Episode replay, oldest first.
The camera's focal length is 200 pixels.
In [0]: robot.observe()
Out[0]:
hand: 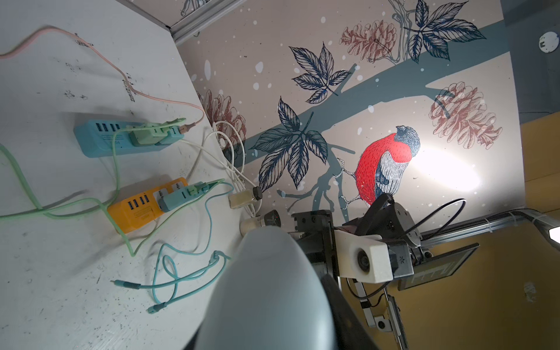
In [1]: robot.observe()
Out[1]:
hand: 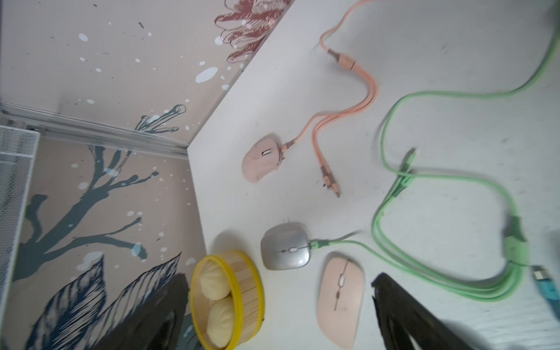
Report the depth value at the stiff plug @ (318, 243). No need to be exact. roughly 31 cm
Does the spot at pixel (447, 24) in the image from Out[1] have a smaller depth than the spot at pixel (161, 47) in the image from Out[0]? yes
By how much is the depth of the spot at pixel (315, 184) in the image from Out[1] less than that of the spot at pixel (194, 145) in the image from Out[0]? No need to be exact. 24 cm
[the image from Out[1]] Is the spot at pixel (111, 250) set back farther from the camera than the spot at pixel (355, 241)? yes
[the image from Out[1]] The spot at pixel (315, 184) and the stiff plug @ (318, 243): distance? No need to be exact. roughly 9 cm
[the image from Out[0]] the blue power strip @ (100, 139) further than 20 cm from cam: yes
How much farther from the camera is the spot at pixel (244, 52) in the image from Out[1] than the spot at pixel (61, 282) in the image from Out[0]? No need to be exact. 27 cm
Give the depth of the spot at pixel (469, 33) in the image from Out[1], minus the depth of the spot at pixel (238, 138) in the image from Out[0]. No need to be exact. -57 cm
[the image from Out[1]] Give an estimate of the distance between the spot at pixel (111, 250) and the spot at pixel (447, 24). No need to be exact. roughly 70 cm
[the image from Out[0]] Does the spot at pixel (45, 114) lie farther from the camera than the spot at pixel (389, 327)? no
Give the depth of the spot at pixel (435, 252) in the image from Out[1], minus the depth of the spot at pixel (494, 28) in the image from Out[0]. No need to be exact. -34 cm
